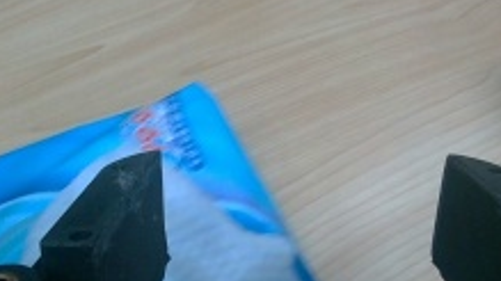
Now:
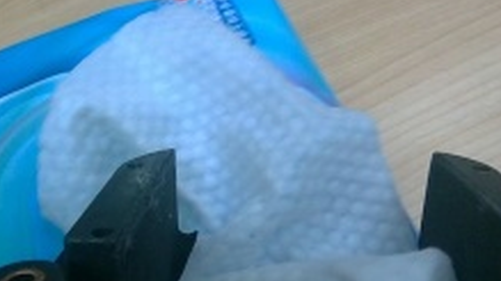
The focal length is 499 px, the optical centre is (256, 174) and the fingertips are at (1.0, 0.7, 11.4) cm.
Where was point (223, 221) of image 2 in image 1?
out of view
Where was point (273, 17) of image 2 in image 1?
[222, 137]
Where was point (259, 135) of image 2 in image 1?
[204, 263]
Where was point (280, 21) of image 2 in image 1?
[227, 140]
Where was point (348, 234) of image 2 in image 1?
out of view
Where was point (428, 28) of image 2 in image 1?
[366, 125]
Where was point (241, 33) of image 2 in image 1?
[191, 153]
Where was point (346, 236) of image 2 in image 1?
out of view
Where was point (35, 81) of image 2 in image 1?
[11, 198]
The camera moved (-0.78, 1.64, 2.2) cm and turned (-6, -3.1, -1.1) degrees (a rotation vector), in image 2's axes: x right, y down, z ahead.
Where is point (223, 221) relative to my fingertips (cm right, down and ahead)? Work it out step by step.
In image 1: out of view, so can't triangulate
Depth ≈ 10.7 cm
Right of the camera = (x - centre x) × depth / focal length = (223 - 256) × 10.7 / 499 = -0.7 cm
Down from the camera = (y - centre y) × depth / focal length = (221 - 174) × 10.7 / 499 = 1.0 cm
From the fingertips = (right, down, depth) - fingertips = (-0.7, 1.0, 10.7) - (1.0, 0.7, 11.4) = (-1.7, 0.3, -0.7) cm
If I closed now, would that point be between the fingertips? yes
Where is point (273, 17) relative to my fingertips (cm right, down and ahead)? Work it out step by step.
In image 1: (222, 137)
Lens distortion: small
Corrected for the turn = (222, 137) rotated by (6, 3.1, 1.1) degrees = (250, 84)
Shift in y = 84 - 17 = 67 px
Pixels from centre = 84 - 174 = -90 px
Depth = (focal length × move down - pixels from centre × move ahead) / shift = (499 × 1.64 - (-90) × 2.2) / 67 = (818.36 - (-198)) / 67 = 1016.36 / 67 = 15.2 cm
Right of the camera = (x - centre x) × depth / focal length = (273 - 256) × 15.2 / 499 = 0.5 cm
Down from the camera = (y - centre y) × depth / focal length = (17 - 174) × 15.2 / 499 = -4.8 cm
From the fingertips = (right, down, depth) - fingertips = (0.5, -4.8, 15.2) - (1.0, 0.7, 11.4) = (-0.5, -5.5, 3.8) cm
If I closed now, would that point be between the fingertips? no
